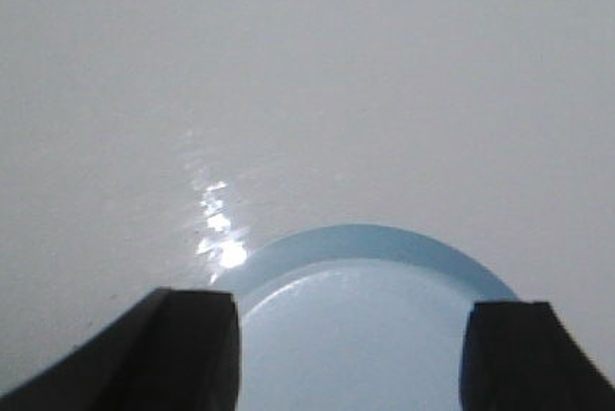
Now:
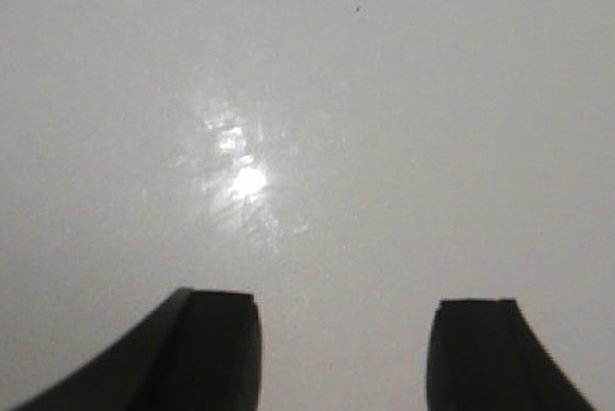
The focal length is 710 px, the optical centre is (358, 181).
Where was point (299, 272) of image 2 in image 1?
[378, 139]
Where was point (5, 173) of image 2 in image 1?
[145, 15]
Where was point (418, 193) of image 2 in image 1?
[488, 108]
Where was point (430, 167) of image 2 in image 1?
[501, 93]
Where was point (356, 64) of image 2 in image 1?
[452, 10]
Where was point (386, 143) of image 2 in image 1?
[468, 68]
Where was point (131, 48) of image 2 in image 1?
out of view
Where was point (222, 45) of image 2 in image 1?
out of view
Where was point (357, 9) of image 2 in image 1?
out of view
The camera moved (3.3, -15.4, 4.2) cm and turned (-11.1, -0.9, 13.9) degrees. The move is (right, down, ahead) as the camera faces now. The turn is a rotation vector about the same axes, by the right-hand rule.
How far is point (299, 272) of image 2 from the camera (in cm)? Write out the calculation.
Match in image 1: (378, 139)
Lens distortion: small
Corrected for the turn = (378, 139) rotated by (11.1, 0.9, -13.9) degrees = (362, -6)
Parallax in y = -6 − 272 = -278 px
Pixels from centre = -6 − 181 = -187 px
Depth = (focal length × move down − pixels from centre × move ahead) / parallax = (710 × (-15.4) − (-187) × 4.2) / (-278) = (-10934 − (-785.4)) / (-278) = -10148.6 / (-278) = 36.5 cm
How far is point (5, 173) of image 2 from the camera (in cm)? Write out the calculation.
Match in image 1: (145, 15)
Lens distortion: small
Corrected for the turn = (145, 15) rotated by (11.1, 0.9, -13.9) degrees = (92, -76)
Parallax in y = -76 − 173 = -249 px
Pixels from centre = -76 − 181 = -257 px
Depth = (focal length × move down − pixels from centre × move ahead) / parallax = (710 × (-15.4) − (-257) × 4.2) / (-249) = (-10934 − (-1079.4)) / (-249) = -9854.6 / (-249) = 39.6 cm
